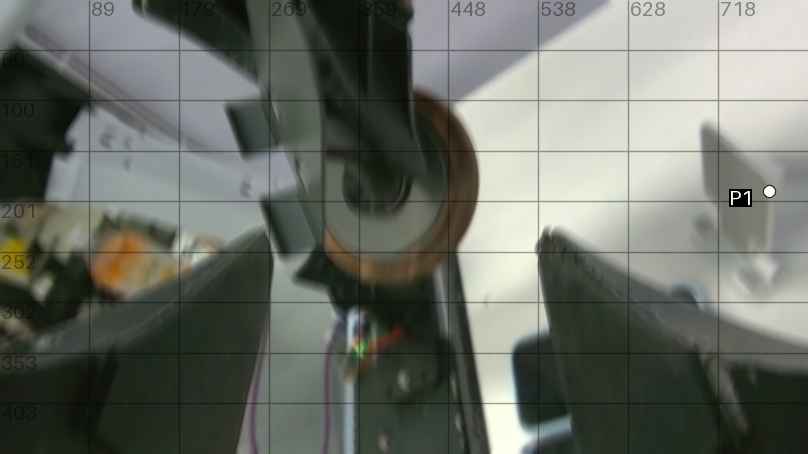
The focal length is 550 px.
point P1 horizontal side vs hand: right
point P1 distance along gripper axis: 99 mm
